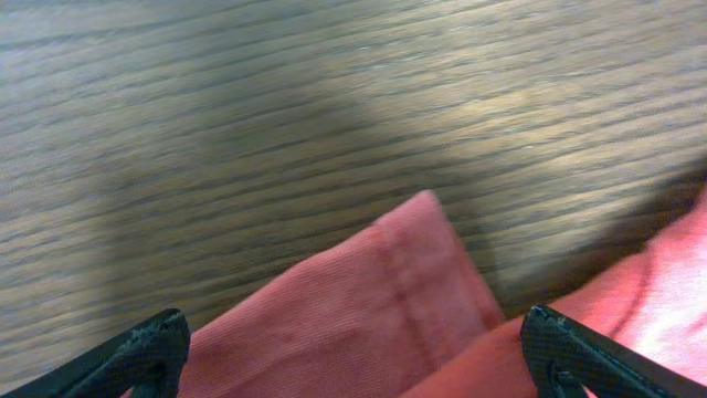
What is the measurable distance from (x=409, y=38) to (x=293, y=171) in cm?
5.9

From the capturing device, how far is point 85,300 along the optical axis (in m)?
0.107

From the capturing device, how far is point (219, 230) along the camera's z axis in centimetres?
11.0

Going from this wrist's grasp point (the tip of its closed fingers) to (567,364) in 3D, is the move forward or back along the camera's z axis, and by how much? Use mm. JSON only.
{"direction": "back", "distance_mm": 18}

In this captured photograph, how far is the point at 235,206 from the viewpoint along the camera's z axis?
0.111m

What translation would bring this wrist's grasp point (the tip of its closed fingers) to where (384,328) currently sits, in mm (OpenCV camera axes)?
(9, 5, 11)

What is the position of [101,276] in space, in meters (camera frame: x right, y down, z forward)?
(-0.077, 0.023, 0.108)

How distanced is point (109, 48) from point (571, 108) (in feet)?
0.503

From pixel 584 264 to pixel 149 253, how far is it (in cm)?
13.4

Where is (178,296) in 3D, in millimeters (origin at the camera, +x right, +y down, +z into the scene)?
(-53, 29, 107)

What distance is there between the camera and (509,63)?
0.119 m

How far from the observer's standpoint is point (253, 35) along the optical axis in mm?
118

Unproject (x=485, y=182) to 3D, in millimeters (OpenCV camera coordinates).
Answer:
(41, -5, 114)

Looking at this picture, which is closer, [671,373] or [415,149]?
[671,373]

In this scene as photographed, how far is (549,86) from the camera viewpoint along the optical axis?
11.8 centimetres

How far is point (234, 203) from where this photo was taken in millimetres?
111

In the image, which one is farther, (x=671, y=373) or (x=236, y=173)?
(x=236, y=173)

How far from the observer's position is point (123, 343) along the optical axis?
0.233ft

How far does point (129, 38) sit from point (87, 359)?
101 mm

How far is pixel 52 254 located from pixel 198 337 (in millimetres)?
52

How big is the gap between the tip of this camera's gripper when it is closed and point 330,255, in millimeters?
23

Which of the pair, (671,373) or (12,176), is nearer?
(671,373)

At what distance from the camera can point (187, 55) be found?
11.7 centimetres

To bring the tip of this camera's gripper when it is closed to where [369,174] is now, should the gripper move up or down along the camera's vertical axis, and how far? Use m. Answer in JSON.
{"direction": "up", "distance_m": 0.042}

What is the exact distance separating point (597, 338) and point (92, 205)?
140mm
